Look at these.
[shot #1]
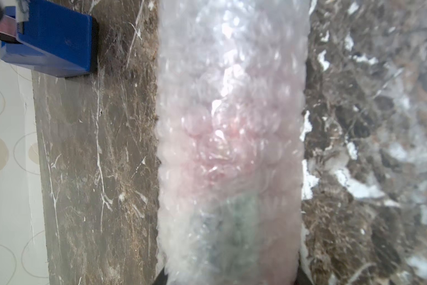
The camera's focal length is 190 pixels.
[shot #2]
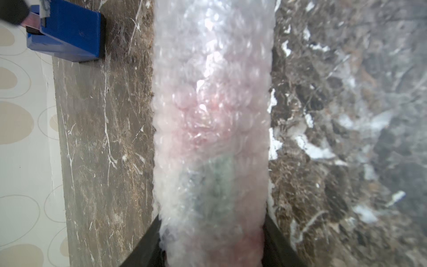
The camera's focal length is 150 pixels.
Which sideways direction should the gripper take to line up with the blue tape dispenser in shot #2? left
